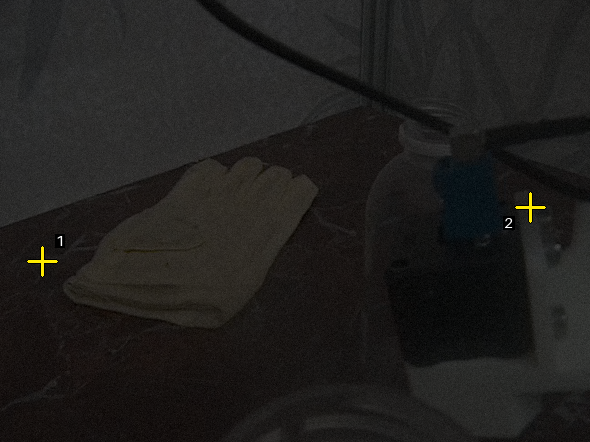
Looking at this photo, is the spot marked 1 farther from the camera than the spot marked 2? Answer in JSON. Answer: {"answer": true}
